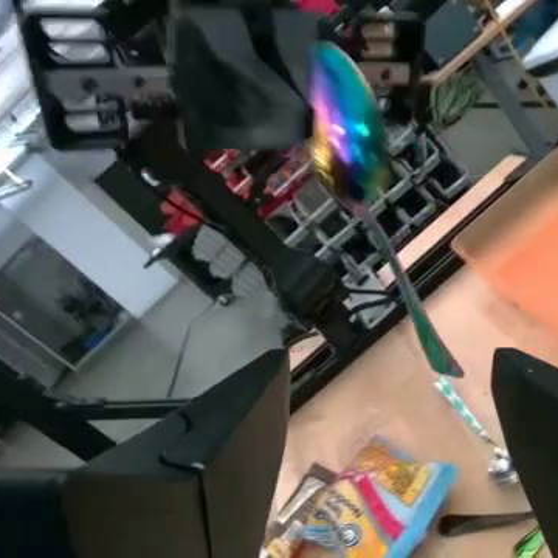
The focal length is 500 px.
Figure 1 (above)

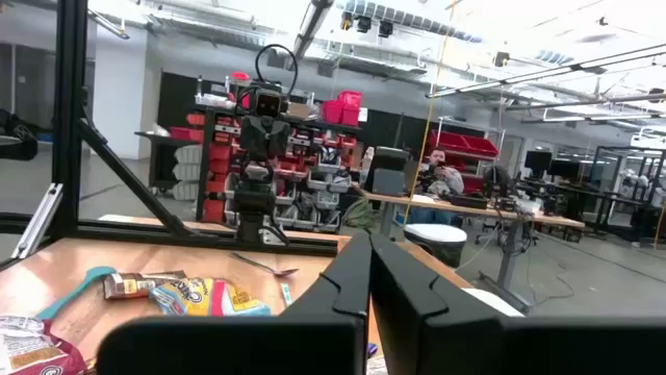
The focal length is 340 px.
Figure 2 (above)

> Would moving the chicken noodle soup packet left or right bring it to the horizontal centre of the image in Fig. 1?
Left.
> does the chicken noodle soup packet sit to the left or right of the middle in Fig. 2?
Left.
